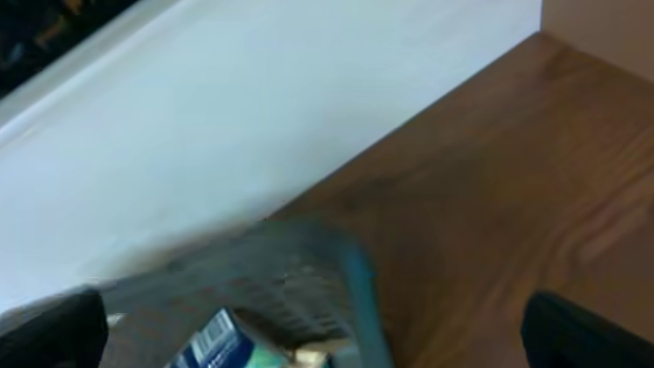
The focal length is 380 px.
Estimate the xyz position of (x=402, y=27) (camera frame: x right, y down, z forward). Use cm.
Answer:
(11.4, -23.6, 57.4)

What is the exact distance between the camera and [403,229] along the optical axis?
22.81 inches

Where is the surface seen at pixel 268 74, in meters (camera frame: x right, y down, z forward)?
(-0.082, -0.153, 0.527)

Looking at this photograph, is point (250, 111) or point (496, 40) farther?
point (496, 40)

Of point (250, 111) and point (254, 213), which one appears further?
point (254, 213)

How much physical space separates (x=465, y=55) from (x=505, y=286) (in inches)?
15.67

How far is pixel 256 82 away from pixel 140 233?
30.3 cm

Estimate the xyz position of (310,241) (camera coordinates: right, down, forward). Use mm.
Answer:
(-14, 47, 311)

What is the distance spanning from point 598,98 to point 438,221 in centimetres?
30.5

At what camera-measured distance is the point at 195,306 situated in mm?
395

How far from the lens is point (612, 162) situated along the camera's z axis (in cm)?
51.4

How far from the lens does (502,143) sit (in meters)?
0.597

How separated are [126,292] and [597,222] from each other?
557mm

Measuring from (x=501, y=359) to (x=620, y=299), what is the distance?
14.7 centimetres

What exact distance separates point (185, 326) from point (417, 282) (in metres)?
0.305

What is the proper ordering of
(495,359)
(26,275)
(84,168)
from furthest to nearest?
(26,275) > (84,168) > (495,359)

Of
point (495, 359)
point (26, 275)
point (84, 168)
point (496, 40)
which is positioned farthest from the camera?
point (496, 40)

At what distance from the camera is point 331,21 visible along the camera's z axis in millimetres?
520

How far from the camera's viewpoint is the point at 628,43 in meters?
0.558

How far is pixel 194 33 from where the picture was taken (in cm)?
45.2

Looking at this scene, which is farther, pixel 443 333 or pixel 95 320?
pixel 443 333

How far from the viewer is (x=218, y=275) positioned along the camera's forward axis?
1.202 ft

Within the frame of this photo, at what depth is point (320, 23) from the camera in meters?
0.514
